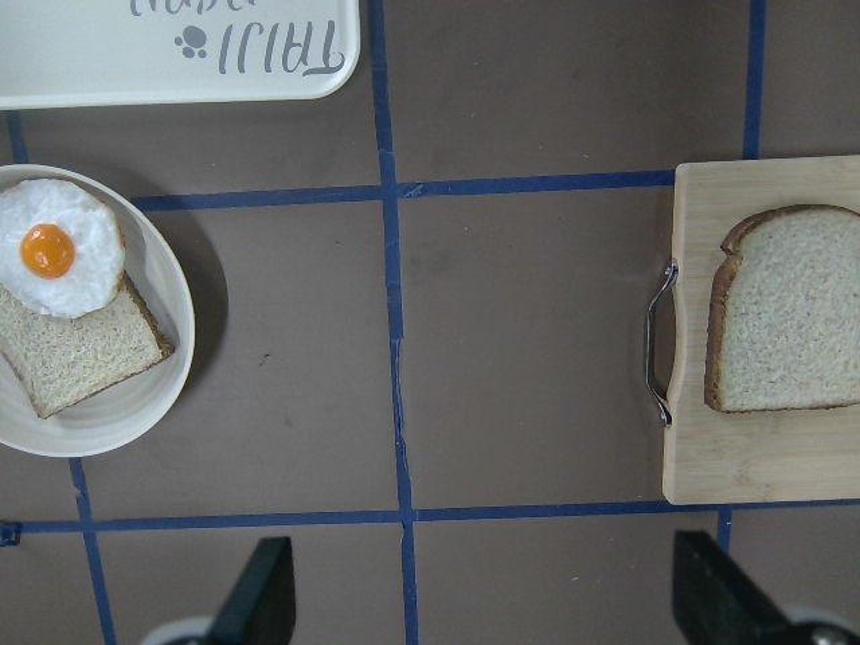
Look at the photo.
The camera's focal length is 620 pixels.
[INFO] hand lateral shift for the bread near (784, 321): 0.216 m to the right
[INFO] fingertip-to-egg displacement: 0.250 m to the left; 0.090 m up; 0.245 m forward
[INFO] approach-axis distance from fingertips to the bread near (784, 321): 0.249 m
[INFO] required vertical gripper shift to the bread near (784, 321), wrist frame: 0.036 m up
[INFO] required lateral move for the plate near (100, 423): Left
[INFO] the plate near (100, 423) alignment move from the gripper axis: 0.250 m to the left; 0.040 m down
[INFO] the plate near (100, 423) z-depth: 0.442 m
